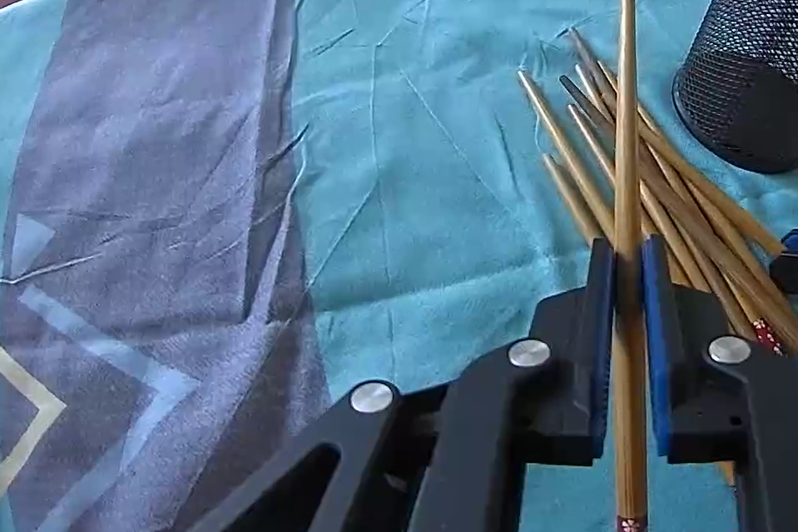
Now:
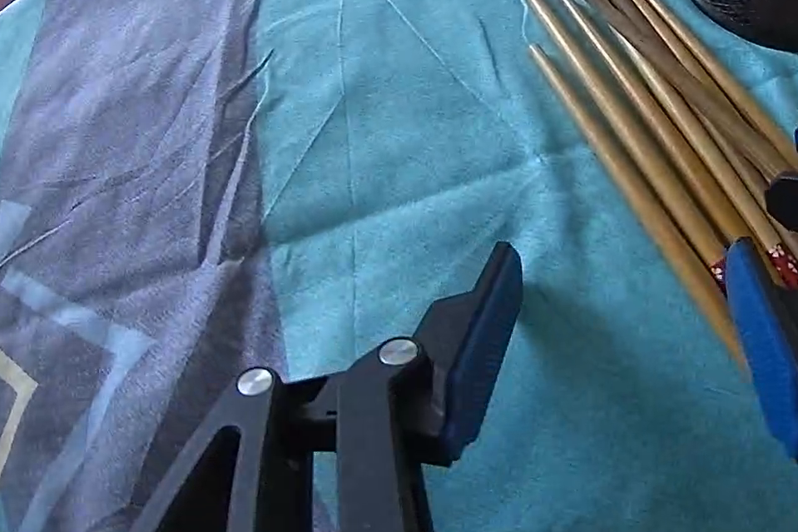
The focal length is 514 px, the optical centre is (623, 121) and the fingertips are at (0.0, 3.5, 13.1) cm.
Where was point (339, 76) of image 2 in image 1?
[373, 161]
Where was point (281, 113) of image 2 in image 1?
[320, 189]
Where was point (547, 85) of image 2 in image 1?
[555, 192]
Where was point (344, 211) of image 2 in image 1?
[381, 288]
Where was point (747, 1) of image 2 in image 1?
[730, 127]
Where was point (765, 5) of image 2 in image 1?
[745, 131]
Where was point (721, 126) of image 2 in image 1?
[697, 240]
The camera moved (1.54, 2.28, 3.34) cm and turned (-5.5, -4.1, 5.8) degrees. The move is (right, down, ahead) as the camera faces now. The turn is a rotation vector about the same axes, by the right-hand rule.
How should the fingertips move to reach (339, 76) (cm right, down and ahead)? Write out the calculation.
Match in image 1: (373, 161)
Lens distortion: too large to triangulate
Depth ≈ 16.0 cm
Right of the camera ≈ -10.0 cm
Down from the camera ≈ -1.6 cm
From the fingertips = (right, down, depth) − fingertips = (-10.0, -1.6, 16.0) − (0.0, 3.5, 13.1) = (-10.0, -5.1, 2.9) cm
Is that point where the fingertips would close? no
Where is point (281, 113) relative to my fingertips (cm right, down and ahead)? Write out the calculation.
Match in image 1: (320, 189)
Lens distortion: too large to triangulate
Depth ≈ 14.6 cm
Right of the camera ≈ -11.6 cm
Down from the camera ≈ -0.3 cm
From the fingertips = (right, down, depth) − fingertips = (-11.6, -0.3, 14.6) − (0.0, 3.5, 13.1) = (-11.6, -3.8, 1.5) cm
Is that point where the fingertips would close? no
